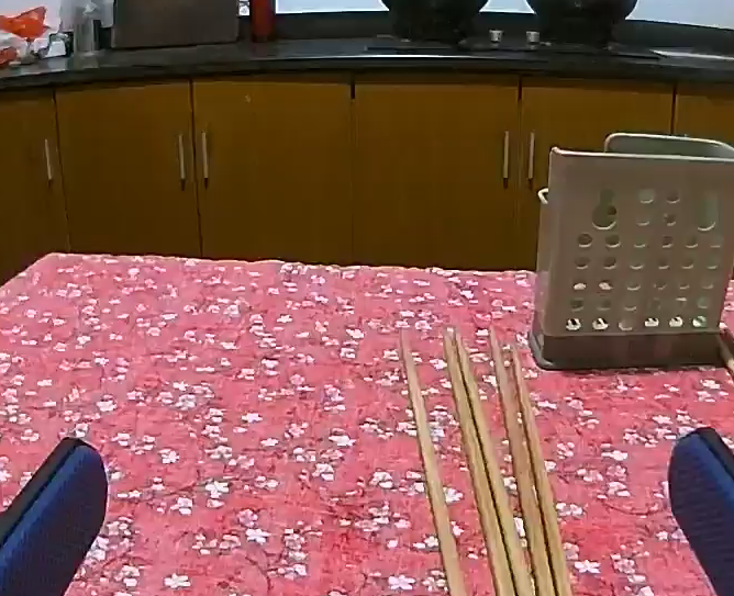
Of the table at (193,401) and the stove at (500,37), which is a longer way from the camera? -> stove
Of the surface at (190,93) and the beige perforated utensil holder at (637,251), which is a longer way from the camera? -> surface at (190,93)
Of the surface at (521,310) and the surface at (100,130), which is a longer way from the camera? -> surface at (100,130)
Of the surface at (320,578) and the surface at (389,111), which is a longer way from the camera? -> surface at (389,111)
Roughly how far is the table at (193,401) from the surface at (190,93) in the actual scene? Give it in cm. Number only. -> 126
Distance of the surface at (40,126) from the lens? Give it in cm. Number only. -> 154
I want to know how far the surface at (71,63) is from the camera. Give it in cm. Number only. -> 169
